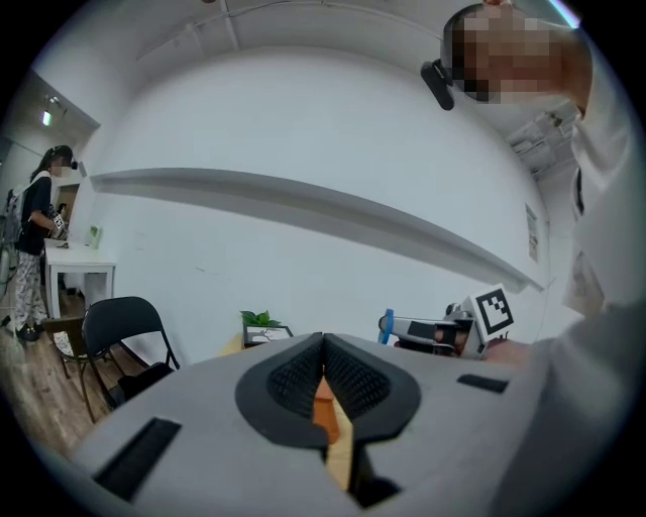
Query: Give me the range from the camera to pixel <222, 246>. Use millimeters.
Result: Around 740 millimeters.
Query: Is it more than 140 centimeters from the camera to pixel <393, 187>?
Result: No.
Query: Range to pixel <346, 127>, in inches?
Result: It's roughly 26 inches from the lens.
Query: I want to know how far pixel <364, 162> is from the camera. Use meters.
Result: 0.64 meters or so.
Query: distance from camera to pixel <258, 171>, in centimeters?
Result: Around 61 centimeters.
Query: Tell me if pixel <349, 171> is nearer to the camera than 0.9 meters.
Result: Yes.
